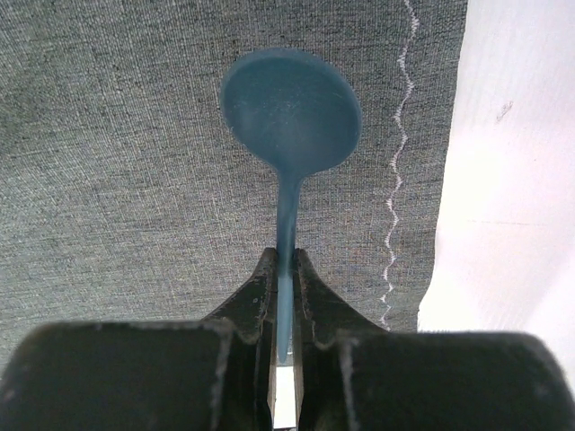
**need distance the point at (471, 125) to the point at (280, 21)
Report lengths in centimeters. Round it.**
9cm

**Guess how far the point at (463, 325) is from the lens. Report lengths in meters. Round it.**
0.22m

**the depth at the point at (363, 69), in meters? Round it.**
0.13m

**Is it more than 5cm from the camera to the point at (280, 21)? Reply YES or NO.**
YES

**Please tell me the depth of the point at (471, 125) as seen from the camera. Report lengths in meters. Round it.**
0.15m

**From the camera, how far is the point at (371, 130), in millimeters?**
143mm

